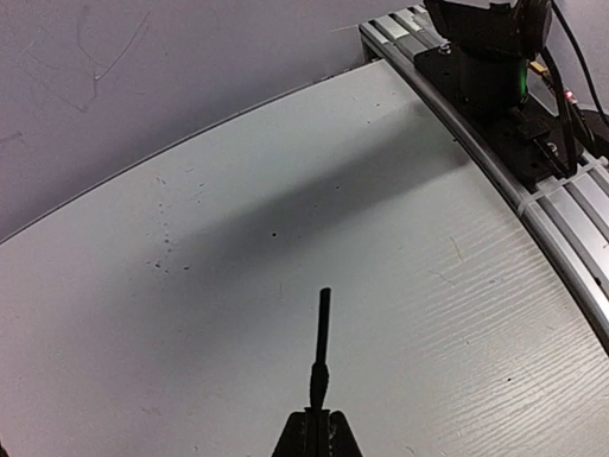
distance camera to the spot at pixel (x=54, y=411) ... 302 millimeters.
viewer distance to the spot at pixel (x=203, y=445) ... 258 millimeters.
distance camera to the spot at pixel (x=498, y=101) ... 309 millimeters.
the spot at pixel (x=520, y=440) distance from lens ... 204 millimeters.
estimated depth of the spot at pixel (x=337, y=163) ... 367 millimeters.
